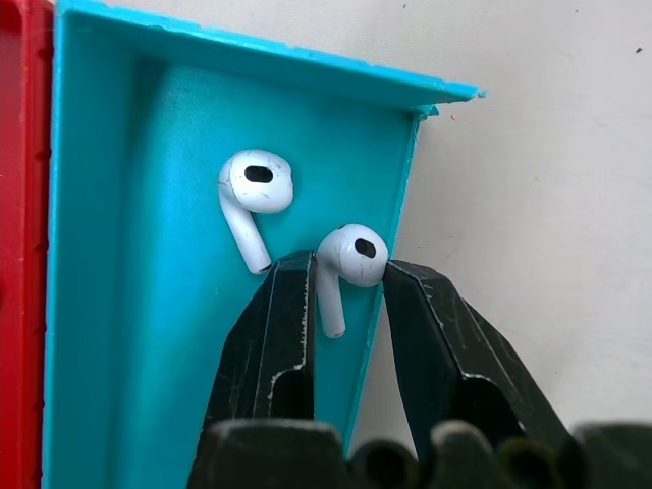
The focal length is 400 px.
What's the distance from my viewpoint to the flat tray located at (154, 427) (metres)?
0.117

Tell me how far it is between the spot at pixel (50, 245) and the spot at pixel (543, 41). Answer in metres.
0.127

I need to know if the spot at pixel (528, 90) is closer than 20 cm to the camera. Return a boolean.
true

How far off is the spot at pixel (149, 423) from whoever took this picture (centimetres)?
11.6

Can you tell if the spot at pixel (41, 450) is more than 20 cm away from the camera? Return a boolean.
false

